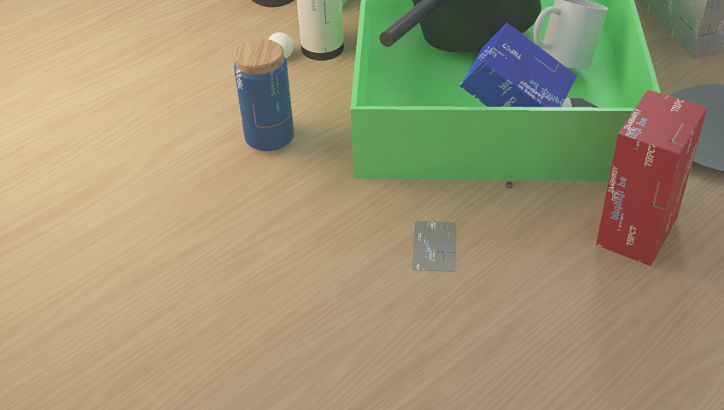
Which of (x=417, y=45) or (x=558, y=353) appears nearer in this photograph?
(x=558, y=353)

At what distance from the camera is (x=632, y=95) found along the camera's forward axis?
1372 mm

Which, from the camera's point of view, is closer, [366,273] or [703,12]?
[366,273]

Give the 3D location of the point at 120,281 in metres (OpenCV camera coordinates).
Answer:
(-0.300, 0.095, 1.192)

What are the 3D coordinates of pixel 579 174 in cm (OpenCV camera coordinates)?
(29.3, -4.1, 129.1)

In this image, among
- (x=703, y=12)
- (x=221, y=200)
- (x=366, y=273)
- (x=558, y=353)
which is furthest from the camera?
(x=703, y=12)

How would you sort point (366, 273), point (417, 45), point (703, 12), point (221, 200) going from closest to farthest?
point (366, 273) → point (221, 200) → point (703, 12) → point (417, 45)

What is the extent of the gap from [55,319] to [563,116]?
0.679m

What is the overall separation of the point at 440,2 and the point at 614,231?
44.4 cm

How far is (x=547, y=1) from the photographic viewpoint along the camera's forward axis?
1.620 m

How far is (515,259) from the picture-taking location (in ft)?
3.929

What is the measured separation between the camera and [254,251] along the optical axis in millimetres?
1222

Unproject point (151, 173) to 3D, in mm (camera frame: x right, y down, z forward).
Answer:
(-294, -44, 1337)

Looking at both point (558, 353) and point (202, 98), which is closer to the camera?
point (558, 353)

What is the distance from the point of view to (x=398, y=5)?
1.626 m

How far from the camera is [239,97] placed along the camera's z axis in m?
1.315

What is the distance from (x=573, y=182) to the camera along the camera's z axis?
129.7 centimetres

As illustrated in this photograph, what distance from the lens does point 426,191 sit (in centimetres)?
129.2

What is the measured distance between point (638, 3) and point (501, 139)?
519mm

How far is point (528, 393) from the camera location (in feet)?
3.452

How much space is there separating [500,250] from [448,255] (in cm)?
6.7

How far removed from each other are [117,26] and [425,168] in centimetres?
64.2

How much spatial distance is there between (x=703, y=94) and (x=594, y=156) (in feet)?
0.849
